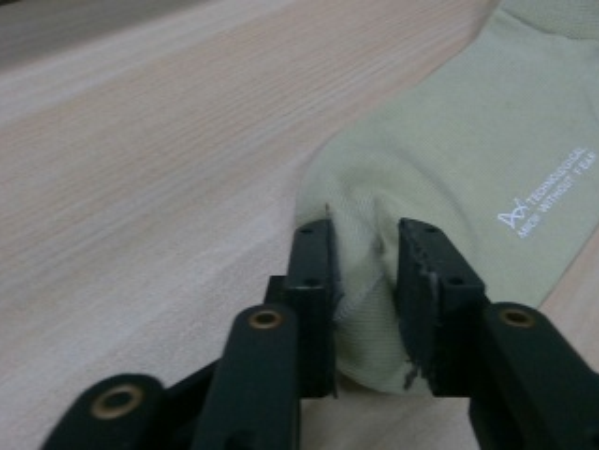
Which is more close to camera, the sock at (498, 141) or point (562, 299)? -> Point (562, 299).
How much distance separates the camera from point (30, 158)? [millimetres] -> Approximately 129mm.
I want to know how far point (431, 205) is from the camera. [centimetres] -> Approximately 11.1cm.
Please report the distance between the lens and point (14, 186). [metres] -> Approximately 0.124m.
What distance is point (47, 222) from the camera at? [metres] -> Approximately 0.119m.
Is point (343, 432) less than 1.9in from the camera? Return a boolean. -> False
